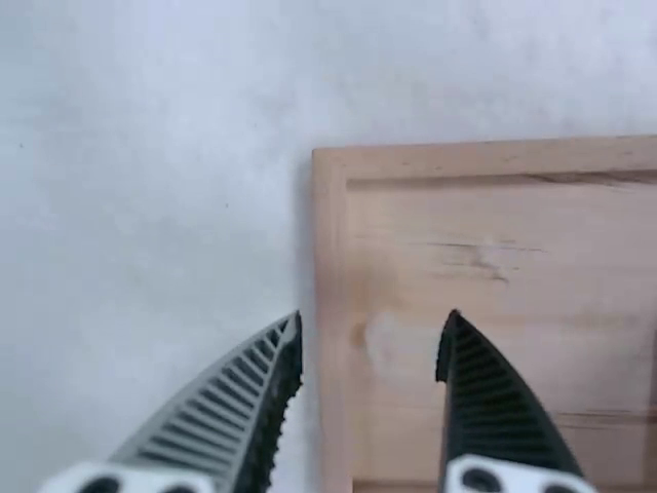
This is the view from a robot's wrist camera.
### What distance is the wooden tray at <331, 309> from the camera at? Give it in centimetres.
The depth is 14.7 cm.

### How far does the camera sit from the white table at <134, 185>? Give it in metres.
I'd say 0.148 m.

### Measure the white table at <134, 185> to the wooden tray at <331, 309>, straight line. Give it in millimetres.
My estimate is 74 mm.

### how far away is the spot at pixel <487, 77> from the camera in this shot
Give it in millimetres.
137 mm from the camera.

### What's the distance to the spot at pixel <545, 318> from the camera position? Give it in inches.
Roughly 5.6 in from the viewpoint.

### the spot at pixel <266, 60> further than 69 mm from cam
yes

